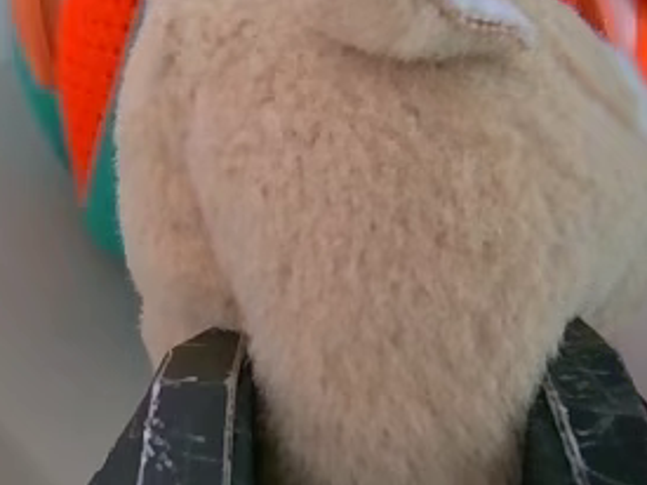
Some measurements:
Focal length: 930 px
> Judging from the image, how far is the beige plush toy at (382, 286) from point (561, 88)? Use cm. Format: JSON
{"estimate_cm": 2.7}
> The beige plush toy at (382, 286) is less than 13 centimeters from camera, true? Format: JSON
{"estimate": true}
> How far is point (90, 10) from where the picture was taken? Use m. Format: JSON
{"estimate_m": 0.146}
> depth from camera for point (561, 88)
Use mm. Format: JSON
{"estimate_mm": 87}
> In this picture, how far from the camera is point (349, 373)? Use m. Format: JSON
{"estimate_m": 0.074}
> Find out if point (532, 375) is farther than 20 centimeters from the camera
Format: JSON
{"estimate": false}
